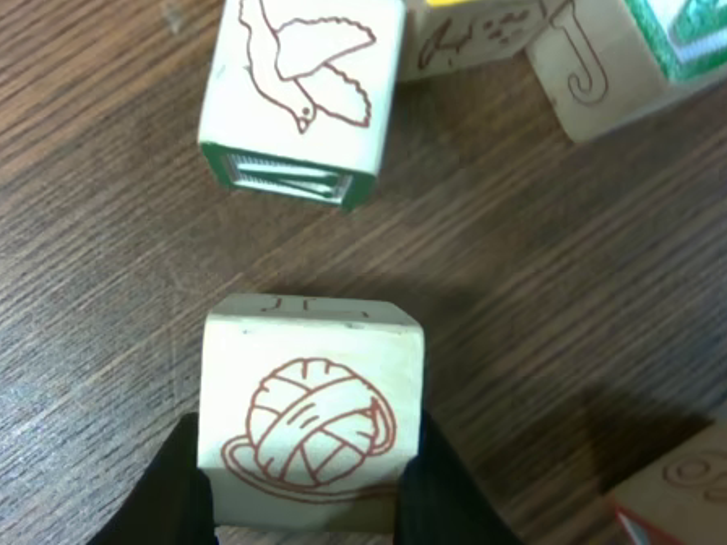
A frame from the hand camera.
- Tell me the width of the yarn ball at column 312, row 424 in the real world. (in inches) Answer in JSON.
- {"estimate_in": 0.8}
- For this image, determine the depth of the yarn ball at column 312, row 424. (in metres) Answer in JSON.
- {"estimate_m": 0.075}
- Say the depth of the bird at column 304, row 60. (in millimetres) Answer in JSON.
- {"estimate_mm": 83}
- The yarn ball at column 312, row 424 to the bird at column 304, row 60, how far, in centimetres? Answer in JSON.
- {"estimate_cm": 5.6}
